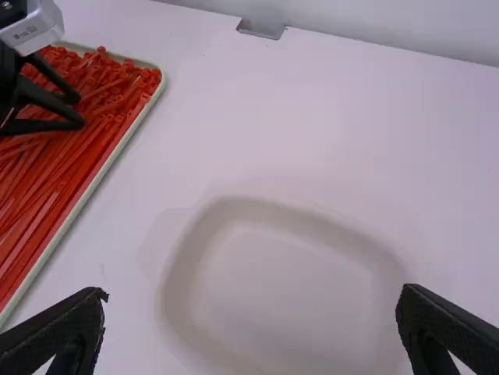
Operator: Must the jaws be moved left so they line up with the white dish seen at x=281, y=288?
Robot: No.
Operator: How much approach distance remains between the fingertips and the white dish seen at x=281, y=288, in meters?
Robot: Approx. 0.132 meters.
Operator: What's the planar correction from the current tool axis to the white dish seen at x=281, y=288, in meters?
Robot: 0.026 meters right, then 0.120 meters down.
